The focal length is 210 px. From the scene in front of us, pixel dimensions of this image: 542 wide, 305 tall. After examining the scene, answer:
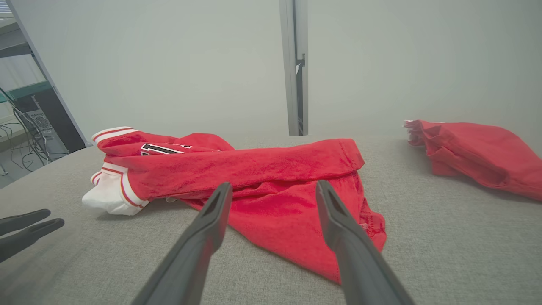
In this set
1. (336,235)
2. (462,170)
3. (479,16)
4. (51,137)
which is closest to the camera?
(336,235)

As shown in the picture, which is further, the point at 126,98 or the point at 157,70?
the point at 126,98

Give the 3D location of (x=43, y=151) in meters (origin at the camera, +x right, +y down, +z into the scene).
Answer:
(-1.640, -0.122, 1.452)

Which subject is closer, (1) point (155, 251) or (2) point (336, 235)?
(2) point (336, 235)

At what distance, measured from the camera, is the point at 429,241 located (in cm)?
19.0

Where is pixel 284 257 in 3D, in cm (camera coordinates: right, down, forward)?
(1.3, 7.9, 18.4)

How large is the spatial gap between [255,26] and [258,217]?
60.3 centimetres

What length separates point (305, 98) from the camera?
27.21 inches

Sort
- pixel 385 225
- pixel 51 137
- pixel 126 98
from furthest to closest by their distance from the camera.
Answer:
pixel 51 137, pixel 126 98, pixel 385 225

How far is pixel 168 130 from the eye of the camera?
0.85 metres

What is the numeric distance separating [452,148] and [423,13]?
1.606 ft

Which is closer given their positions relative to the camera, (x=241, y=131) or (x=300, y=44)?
(x=300, y=44)

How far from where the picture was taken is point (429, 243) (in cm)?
18.8

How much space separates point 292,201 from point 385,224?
0.10 m

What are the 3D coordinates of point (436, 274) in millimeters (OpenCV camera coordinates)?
(136, 87, 165)

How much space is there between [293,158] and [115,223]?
236mm

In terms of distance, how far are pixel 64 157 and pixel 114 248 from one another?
441mm

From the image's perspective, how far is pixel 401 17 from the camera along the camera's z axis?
52.5 centimetres

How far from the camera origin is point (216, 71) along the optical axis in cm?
69.1

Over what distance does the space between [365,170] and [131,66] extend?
0.85 m

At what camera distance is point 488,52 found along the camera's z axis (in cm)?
52.0

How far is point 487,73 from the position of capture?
1.789 ft

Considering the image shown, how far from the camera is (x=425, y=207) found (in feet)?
0.74
